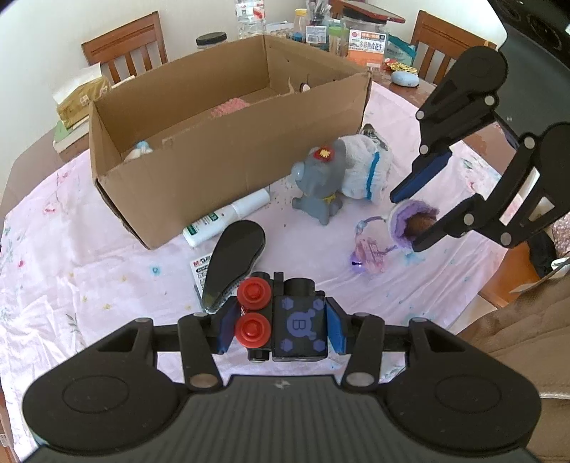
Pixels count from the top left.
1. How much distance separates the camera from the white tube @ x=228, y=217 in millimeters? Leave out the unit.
247
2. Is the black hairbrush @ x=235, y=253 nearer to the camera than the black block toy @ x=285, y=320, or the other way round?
black block toy
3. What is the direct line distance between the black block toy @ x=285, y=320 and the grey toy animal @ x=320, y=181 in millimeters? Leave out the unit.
123
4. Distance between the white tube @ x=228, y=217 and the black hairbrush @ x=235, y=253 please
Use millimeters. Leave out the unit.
42
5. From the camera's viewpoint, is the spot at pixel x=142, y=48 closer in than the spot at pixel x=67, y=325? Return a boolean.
False
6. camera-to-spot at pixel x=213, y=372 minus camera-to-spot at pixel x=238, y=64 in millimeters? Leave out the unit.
-291
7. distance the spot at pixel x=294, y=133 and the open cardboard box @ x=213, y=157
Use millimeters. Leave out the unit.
85
